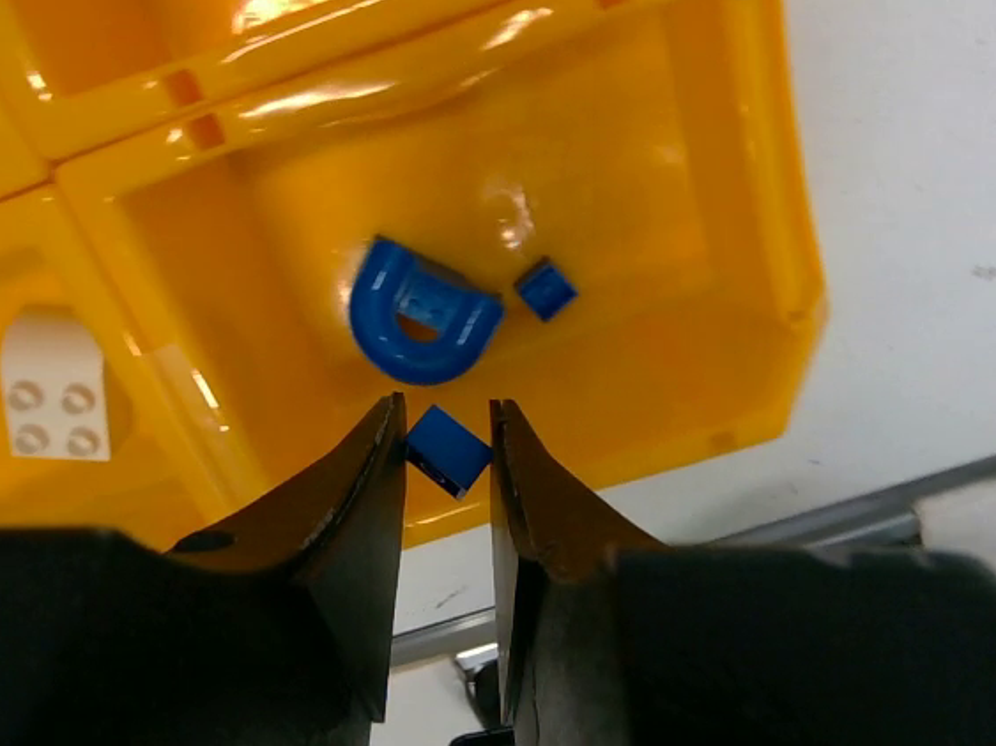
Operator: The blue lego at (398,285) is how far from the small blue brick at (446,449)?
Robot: 9 centimetres
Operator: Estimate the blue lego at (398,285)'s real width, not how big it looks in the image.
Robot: 5 centimetres
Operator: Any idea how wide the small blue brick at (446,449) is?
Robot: 1 centimetre
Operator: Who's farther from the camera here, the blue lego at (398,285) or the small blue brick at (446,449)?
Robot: the blue lego
